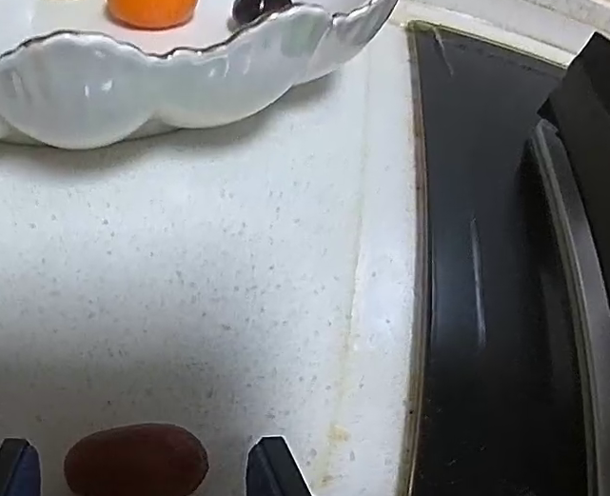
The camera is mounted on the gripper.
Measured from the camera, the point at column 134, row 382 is 14.6 centimeters away.
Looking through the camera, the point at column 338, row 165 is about 22.5 centimeters away.
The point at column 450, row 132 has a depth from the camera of 25.1 centimeters.
